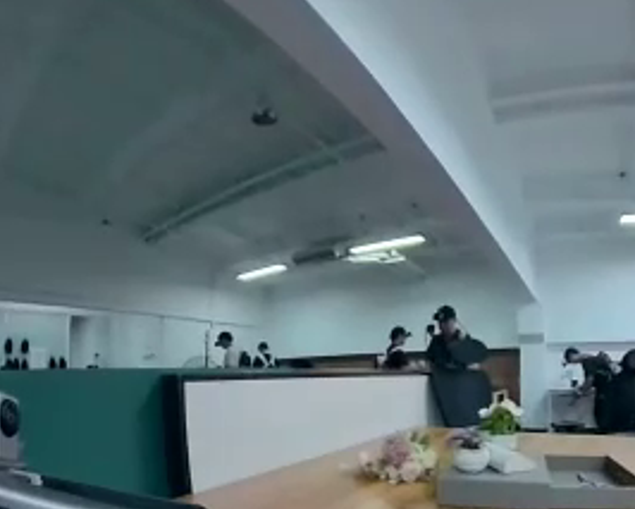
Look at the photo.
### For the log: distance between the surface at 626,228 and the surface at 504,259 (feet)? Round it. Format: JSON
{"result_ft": 9}

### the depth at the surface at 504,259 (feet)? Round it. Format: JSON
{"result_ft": 11}

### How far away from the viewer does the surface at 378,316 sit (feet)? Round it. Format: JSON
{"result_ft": 20}

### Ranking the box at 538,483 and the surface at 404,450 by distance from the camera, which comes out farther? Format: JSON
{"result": "surface at 404,450"}

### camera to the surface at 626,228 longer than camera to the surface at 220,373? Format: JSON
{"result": true}

